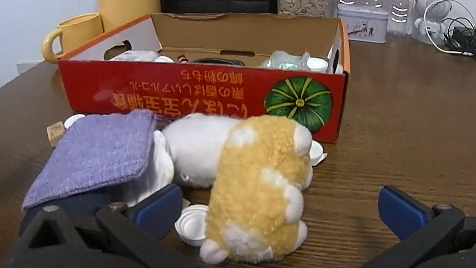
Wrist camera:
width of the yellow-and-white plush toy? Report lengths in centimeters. It's about 4.9 centimeters across.
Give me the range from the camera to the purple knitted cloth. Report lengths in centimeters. The camera is 17.2 centimeters from the purple knitted cloth.
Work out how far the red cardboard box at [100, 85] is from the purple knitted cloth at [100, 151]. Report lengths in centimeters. Around 14.7 centimeters.
